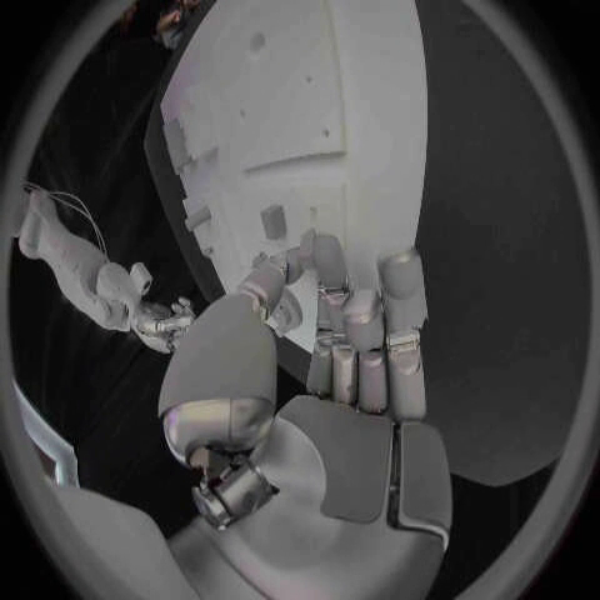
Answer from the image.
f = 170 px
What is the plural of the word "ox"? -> Oxen
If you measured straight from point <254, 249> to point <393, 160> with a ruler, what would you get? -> around 18 cm
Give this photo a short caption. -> Robot hand reaching towards a pale panel
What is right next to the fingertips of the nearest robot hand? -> A large pale panel with small raised blocks on it is next to the fingertips.
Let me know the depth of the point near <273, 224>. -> around 14 cm
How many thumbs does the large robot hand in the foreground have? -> The large robot hand has one thumb.
